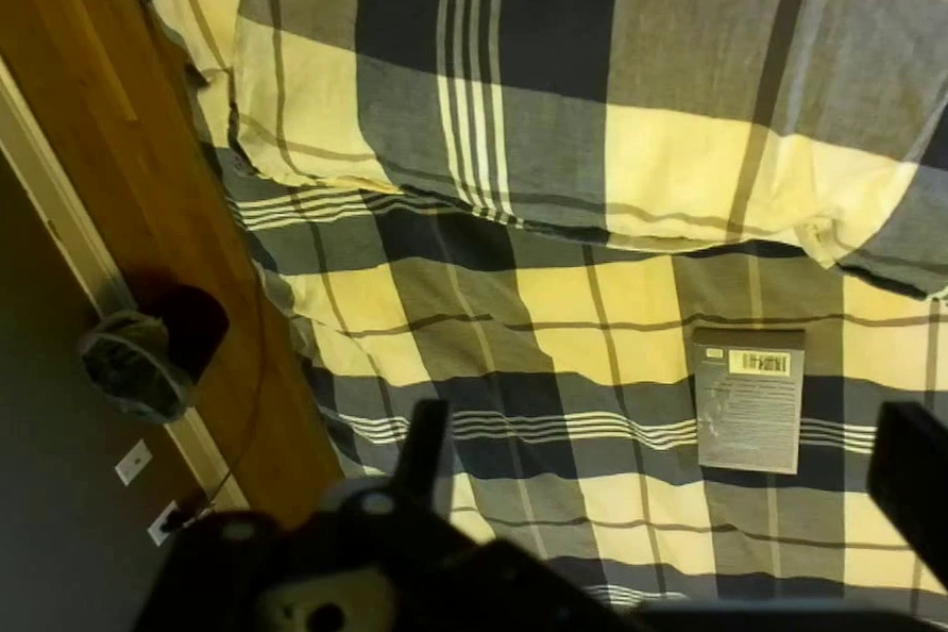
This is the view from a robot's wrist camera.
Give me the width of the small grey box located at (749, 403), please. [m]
0.11 m
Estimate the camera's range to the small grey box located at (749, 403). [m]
0.81 m
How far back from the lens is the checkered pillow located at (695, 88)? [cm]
38 cm
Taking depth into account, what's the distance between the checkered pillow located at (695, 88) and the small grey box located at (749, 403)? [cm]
49 cm
